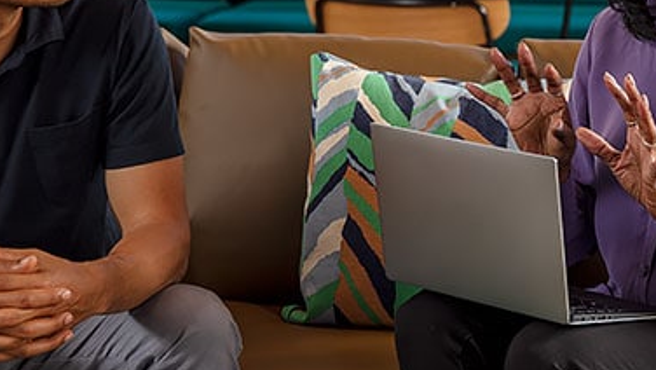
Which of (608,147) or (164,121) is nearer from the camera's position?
(608,147)

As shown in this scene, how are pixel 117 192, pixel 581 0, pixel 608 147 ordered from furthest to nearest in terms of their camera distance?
1. pixel 581 0
2. pixel 117 192
3. pixel 608 147

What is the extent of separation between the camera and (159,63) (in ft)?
8.12

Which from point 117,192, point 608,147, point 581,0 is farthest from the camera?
point 581,0

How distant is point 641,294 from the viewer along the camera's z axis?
2266 millimetres

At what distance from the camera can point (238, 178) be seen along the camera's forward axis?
277cm

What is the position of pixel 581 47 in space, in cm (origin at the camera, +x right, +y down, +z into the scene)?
(37, -20, 253)

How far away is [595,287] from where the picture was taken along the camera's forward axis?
2.41m

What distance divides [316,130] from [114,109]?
0.36m

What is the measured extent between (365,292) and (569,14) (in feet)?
9.01

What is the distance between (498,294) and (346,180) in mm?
459

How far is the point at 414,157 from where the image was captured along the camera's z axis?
227 cm

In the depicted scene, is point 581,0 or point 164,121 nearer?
point 164,121

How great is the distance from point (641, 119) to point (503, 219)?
0.24 meters

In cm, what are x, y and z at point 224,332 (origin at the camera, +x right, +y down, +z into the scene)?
(-14, 20, 235)

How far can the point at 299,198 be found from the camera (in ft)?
9.01

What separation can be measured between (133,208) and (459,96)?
0.52 meters

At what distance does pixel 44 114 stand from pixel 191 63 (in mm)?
464

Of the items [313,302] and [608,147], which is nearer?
[608,147]

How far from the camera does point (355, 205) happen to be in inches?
103

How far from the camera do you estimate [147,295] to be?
2386 mm

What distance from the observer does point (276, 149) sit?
2761mm

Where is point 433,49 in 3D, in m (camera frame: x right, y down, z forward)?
(0.17, -0.22, 2.80)
